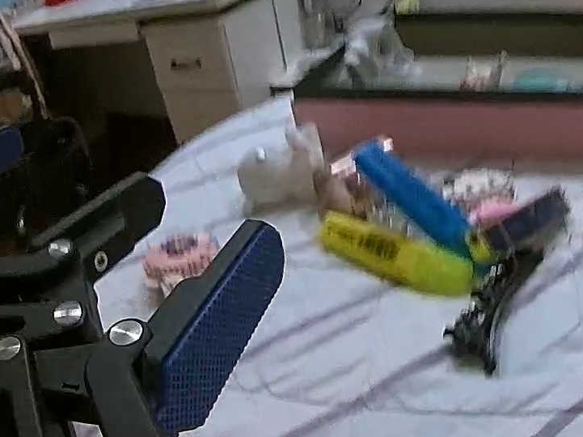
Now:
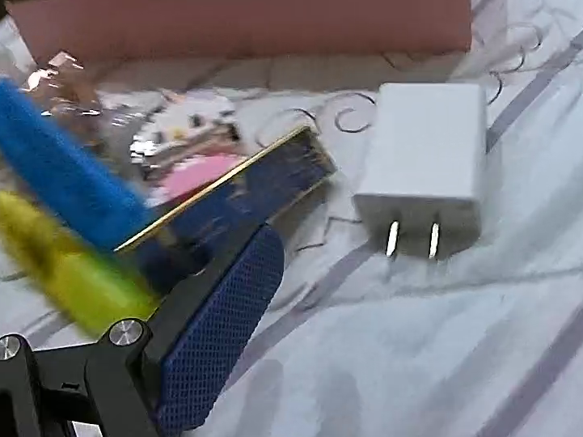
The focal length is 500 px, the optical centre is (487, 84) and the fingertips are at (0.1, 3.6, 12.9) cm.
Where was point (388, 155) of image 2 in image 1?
out of view
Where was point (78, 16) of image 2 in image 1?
[368, 120]
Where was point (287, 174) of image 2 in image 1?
[551, 209]
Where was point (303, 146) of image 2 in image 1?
[558, 197]
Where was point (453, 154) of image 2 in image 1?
out of view
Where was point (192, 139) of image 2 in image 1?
[490, 191]
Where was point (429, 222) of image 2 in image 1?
out of view
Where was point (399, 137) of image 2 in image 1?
out of view
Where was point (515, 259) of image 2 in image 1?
out of view
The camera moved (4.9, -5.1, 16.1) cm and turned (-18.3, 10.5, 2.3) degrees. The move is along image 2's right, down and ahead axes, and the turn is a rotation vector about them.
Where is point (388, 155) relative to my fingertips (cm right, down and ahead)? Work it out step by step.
Match in image 1: out of view, so can't triangulate
Depth by eye: about 15.2 cm
Right of the camera = (x - centre x) * depth / focal length = (388 - 487) * 15.2 / 500 = -3.0 cm
Down from the camera = (y - centre y) * depth / focal length = (155 - 84) * 15.2 / 500 = 2.2 cm
Offset = (right, down, depth) - fingertips = (-3.0, 2.2, 15.2) - (0.1, 3.6, 12.9) = (-3.1, -1.4, 2.3) cm
Between the fingers? no
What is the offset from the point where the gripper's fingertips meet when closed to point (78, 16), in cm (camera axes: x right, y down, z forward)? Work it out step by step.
Match in image 1: (368, 120)
Lens distortion: too large to triangulate
Depth by eye: about 19.6 cm
Right of the camera: about -21.6 cm
Down from the camera: about -3.6 cm
Offset = (right, down, depth) - fingertips = (-21.6, -3.6, 19.6) - (0.1, 3.6, 12.9) = (-21.7, -7.2, 6.7) cm
Between the fingers? no
